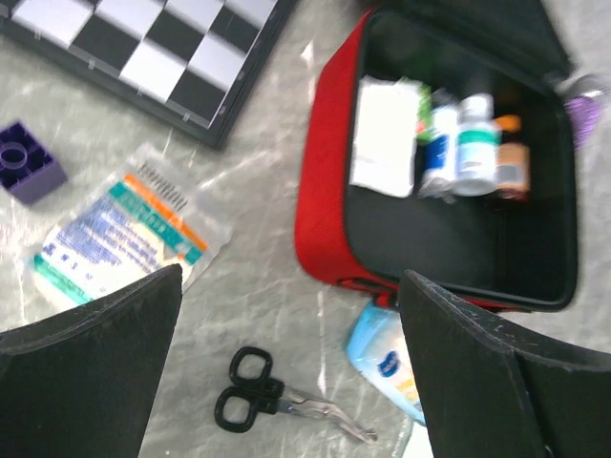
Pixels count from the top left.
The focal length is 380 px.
Prompt: camera to the point at 585,38 distance pls
Use a full sentence.
Response: In camera coordinates, the point at 585,38 has a depth of 57.9 centimeters.

Prompt: Find the distance between the flat printed sachet @ 124,229 and the medicine kit @ 320,191. Use a full sentence.
Response: The Euclidean distance from the flat printed sachet @ 124,229 to the medicine kit @ 320,191 measures 14.5 centimeters.

Prompt: How far is the medicine kit @ 320,191 from where the picture was taken? Use a full sentence.
Response: From the viewpoint of this photo, the medicine kit @ 320,191 is 28.6 centimeters away.

Prompt: Out of the flat printed sachet @ 124,229 and the point at 407,249, which is closer in? Use a full sentence.
Response: Comparing the flat printed sachet @ 124,229 and the point at 407,249, the smaller distance from the camera belongs to the flat printed sachet @ 124,229.

Prompt: Depth-wise, the point at 114,133 or the point at 478,246: which comes first? Use a full sentence.
Response: For the point at 114,133 versus the point at 478,246, closer to the camera is the point at 114,133.

Prompt: Depth reading at the point at 517,441? Use a full sentence.
Response: The photo places the point at 517,441 at a depth of 6.9 centimeters.

